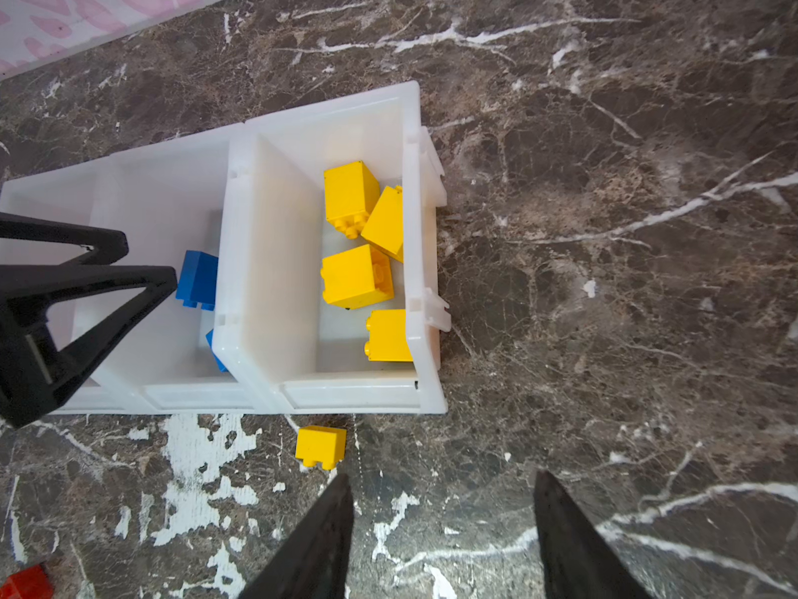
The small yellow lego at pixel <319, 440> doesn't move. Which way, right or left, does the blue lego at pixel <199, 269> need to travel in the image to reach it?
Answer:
Right.
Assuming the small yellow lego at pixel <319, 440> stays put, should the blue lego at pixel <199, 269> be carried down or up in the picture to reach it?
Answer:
Down.
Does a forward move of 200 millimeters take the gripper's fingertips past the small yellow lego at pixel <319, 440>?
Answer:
Yes.
